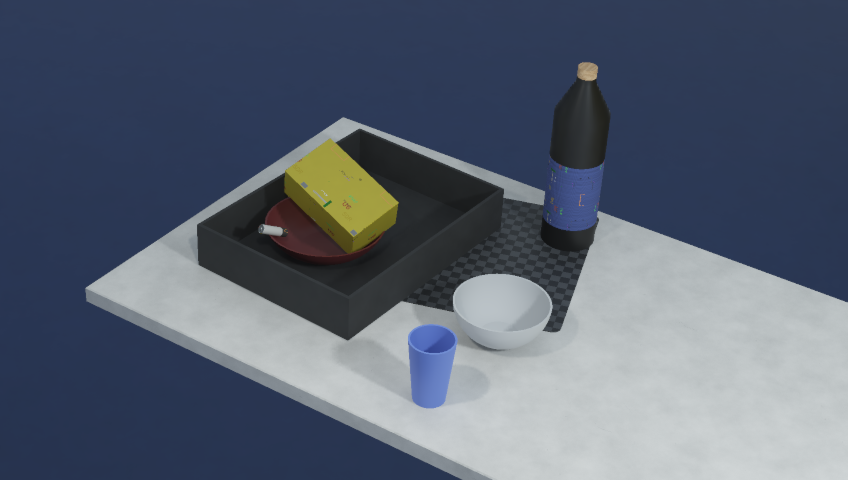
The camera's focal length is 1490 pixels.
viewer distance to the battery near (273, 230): 2.32 metres.
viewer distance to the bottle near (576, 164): 2.33 metres.
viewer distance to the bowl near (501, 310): 2.25 metres.
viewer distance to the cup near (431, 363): 2.02 metres.
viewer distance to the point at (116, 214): 4.14 metres.
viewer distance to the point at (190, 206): 4.20 metres.
